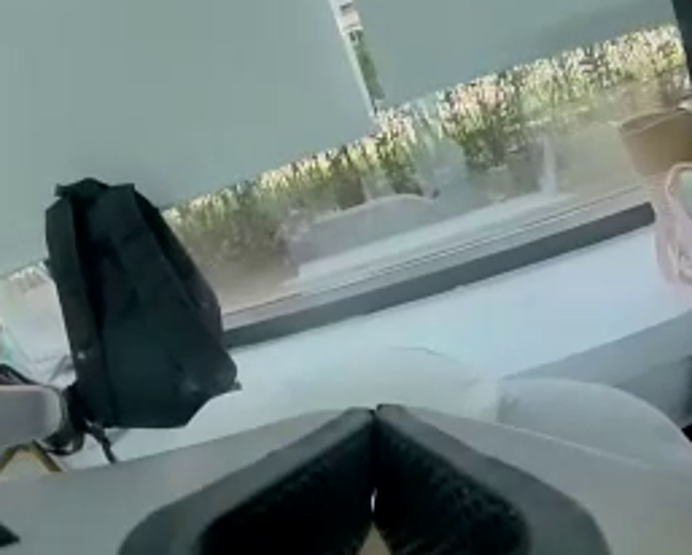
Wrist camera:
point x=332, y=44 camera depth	63cm
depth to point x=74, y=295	73cm
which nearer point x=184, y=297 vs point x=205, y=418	point x=205, y=418
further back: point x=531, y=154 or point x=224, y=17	point x=531, y=154
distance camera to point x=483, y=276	83cm
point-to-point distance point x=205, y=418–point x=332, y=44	63cm
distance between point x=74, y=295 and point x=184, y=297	23cm
